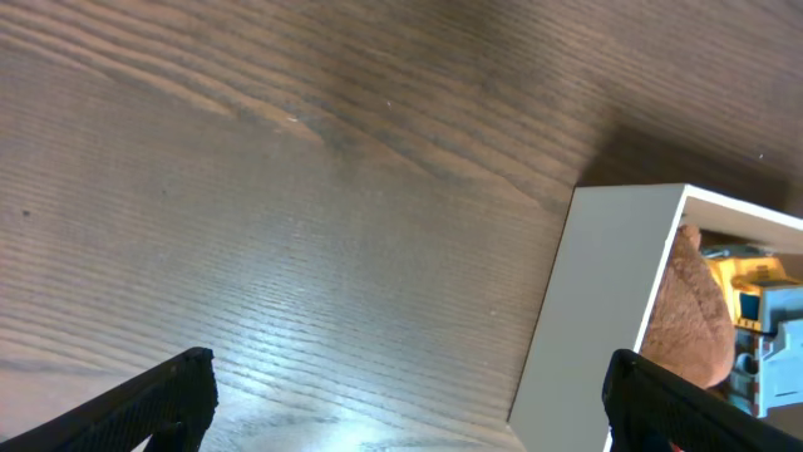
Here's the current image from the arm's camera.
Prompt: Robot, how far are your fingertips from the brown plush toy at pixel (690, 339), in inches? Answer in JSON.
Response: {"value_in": 8.0}

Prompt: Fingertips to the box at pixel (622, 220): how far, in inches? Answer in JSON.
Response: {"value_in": 7.8}

